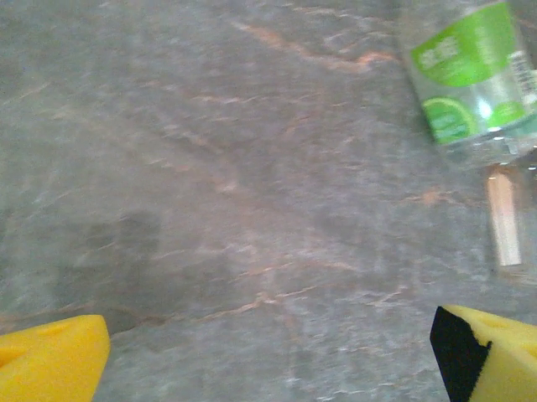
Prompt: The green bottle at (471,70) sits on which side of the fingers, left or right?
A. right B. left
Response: A

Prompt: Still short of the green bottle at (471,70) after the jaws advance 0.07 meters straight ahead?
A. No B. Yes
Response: B

